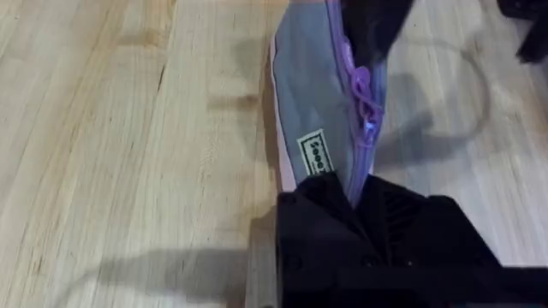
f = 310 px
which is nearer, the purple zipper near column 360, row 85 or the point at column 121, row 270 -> the purple zipper near column 360, row 85
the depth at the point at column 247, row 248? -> 24.1 cm
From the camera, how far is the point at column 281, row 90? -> 24.1 cm
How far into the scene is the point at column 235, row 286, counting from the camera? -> 23.0 cm
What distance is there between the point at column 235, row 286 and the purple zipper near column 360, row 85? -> 16.5 cm
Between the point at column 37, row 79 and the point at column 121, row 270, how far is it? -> 18.3 cm
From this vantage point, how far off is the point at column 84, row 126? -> 26.1 cm
